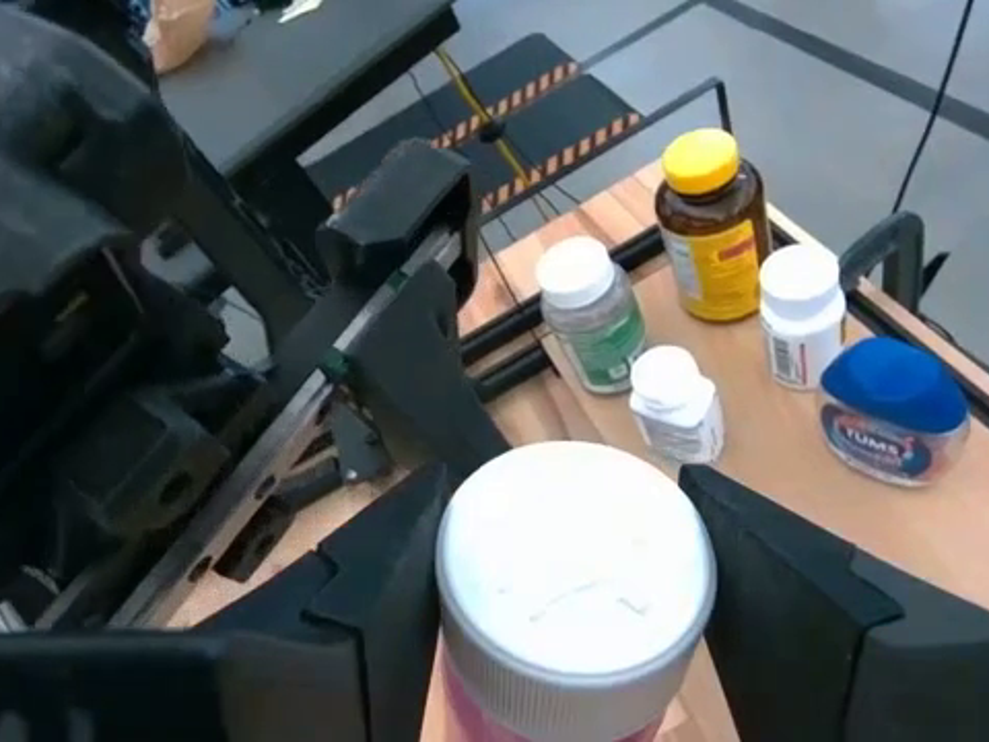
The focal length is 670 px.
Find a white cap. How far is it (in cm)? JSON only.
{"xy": [575, 266], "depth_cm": 44.9}
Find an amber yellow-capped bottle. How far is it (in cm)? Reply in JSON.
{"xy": [711, 188], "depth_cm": 43.3}
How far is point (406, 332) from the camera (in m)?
0.144
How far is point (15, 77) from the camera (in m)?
0.091
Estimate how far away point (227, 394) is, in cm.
14.0
